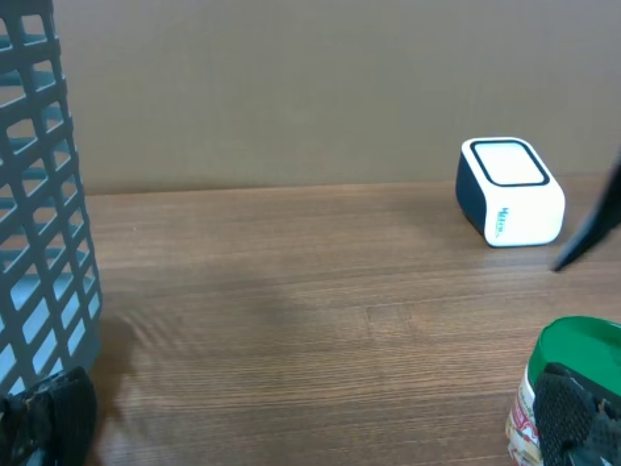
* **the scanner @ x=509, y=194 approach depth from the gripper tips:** 36 centimeters
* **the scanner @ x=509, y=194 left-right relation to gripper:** right
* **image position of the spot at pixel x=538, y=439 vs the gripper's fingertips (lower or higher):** lower
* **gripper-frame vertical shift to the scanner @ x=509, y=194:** down: 8 centimeters
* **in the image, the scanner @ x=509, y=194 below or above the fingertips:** above
